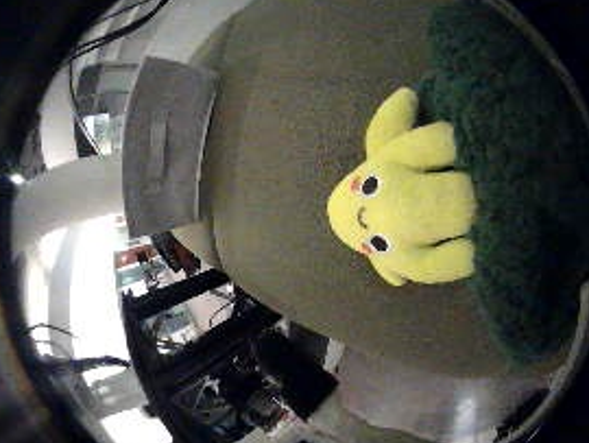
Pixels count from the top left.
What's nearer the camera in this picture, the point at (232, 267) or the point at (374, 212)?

The point at (374, 212).

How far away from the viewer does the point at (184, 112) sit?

About 233 mm.

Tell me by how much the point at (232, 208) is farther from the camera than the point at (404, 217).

About 197 mm.

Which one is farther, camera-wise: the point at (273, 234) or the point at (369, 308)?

The point at (273, 234).

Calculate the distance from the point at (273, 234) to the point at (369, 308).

About 139 mm.

